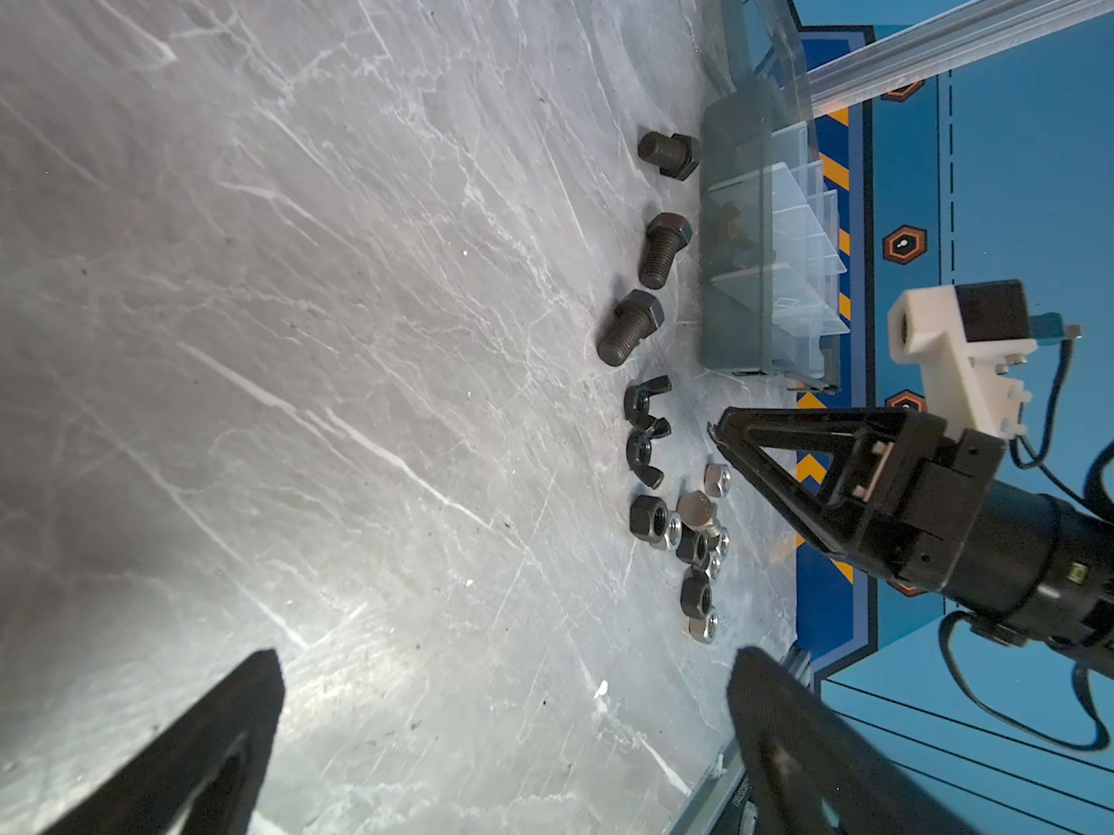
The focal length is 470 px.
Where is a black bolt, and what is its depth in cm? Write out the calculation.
Position in the image: (638, 320)
Edge pixels: (599, 355), (656, 298)
Size in pixels = √((656 - 599)² + (355 - 298)²) = 81 px
True size ≈ 4.4 cm
Distance from the camera = focal length · true size / size in pixels = 470 · 4.4 / 81 = 25.5 cm
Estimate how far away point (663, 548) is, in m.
0.30
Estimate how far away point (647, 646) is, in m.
0.30
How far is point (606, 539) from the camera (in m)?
0.26
